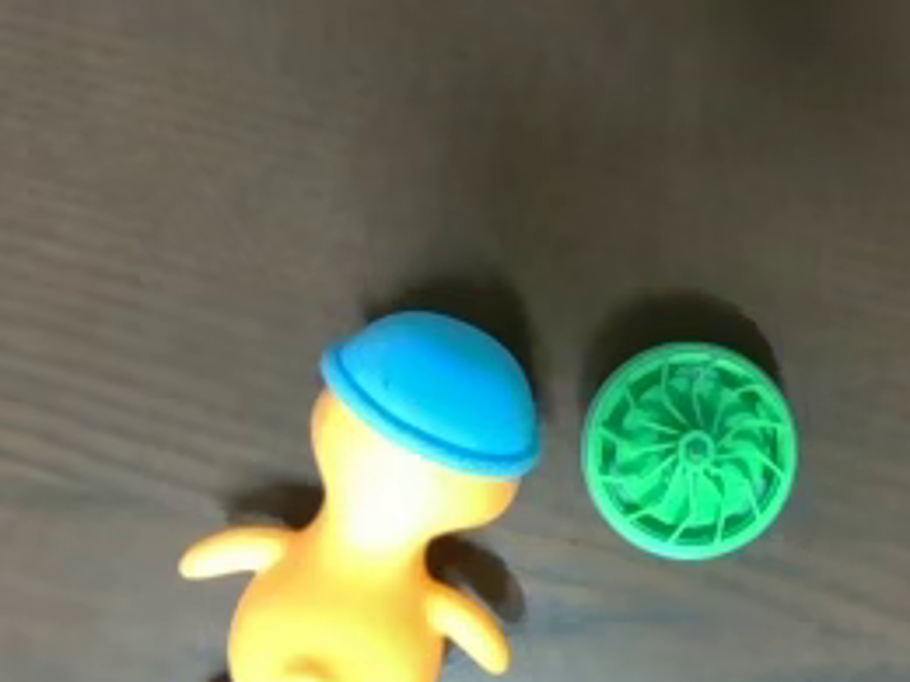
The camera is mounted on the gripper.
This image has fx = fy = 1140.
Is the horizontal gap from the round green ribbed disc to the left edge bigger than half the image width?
yes

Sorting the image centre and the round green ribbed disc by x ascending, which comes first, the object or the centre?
the centre

